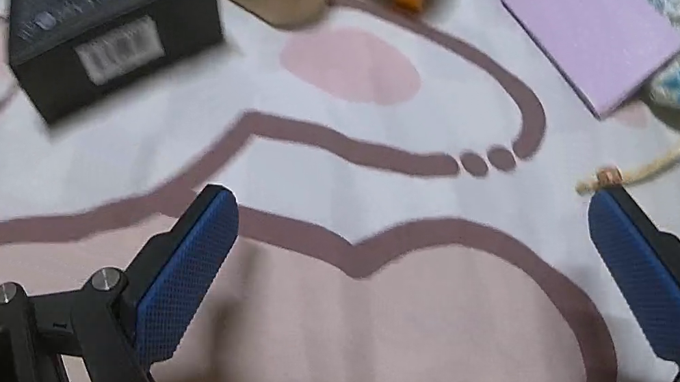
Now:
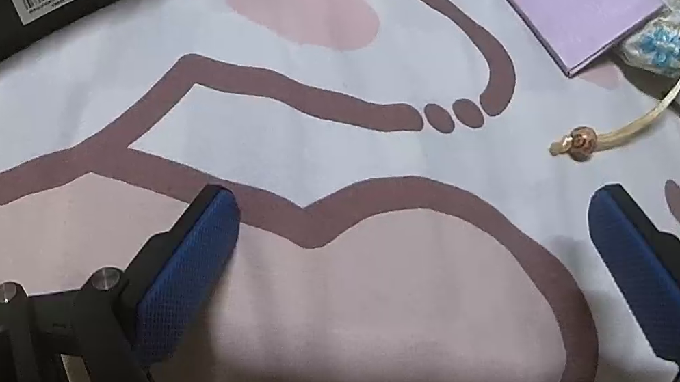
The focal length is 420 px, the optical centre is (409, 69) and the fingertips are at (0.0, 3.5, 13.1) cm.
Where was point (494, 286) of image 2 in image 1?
[520, 313]
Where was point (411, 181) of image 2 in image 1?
[447, 221]
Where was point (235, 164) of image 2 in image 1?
[290, 205]
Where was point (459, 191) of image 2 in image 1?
[490, 228]
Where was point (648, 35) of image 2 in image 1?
[673, 73]
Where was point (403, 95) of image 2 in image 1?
[441, 144]
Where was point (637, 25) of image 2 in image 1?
[662, 64]
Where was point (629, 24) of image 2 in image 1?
[654, 64]
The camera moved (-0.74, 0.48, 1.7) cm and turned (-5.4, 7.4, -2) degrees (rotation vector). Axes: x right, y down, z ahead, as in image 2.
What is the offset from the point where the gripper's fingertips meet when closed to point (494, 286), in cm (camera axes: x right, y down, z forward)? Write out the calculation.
Match in image 1: (520, 313)
Lens distortion: too large to triangulate
Depth by eye ~ 11.1 cm
Right of the camera ~ 2.5 cm
Down from the camera ~ 6.5 cm
Offset = (right, down, depth) - fingertips = (2.5, 6.5, 11.1) - (0.0, 3.5, 13.1) = (2.5, 3.0, -2.0) cm
Between the fingers? no
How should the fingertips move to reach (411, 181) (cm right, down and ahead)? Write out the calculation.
Match in image 1: (447, 221)
Lens distortion: small
With the camera's turn undone = (447, 221) rotated by (5.4, -7.4, 2) degrees = (388, 177)
Disparity in x = 388 - 411 = -23 px
Pixels from centre = 388 - 409 = -21 px
Depth = (focal length * move right - pixels from centre * move ahead) / disparity = (420 * (-0.74) - (-21) * 1.7) / (-23) = (-310.8 - (-35.7)) / (-23) = -275.1 / (-23) = 12.0 cm
Right of the camera = (x - centre x) * depth / focal length = (411 - 409) * 12.0 / 420 = 0.1 cm
Down from the camera = (y - centre y) * depth / focal length = (181 - 69) * 12.0 / 420 = 3.2 cm
Offset = (right, down, depth) - fingertips = (0.1, 3.2, 12.0) - (0.0, 3.5, 13.1) = (0.1, -0.3, -1.1) cm
Between the fingers? yes
